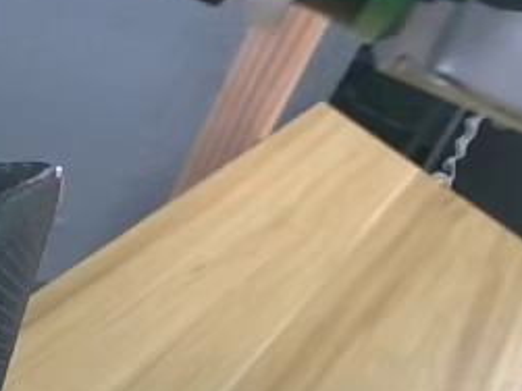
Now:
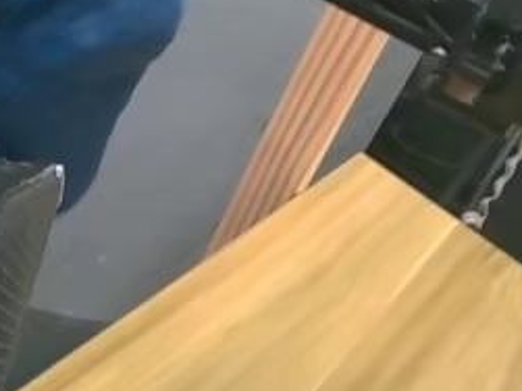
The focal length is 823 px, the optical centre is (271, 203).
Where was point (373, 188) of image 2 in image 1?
[335, 135]
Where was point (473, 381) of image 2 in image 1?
[436, 320]
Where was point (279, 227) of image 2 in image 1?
[244, 171]
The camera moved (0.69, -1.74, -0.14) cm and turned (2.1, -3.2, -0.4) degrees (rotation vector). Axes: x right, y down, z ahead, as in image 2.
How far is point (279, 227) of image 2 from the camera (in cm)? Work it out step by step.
In image 1: (244, 171)
Lens distortion: small
Corrected for the turn = (244, 171) rotated by (-2.1, 3.2, 0.4) degrees = (290, 201)
Shift in y = 201 - 227 = -26 px
Pixels from centre = 201 - 203 = -2 px
Depth = (focal length * move down - pixels from centre * move ahead) / shift = (823 * (-1.74) - (-2) * (-0.14)) / (-26) = (-1432.02 - 0.28) / (-26) = -1432.3 / (-26) = 55.1 cm
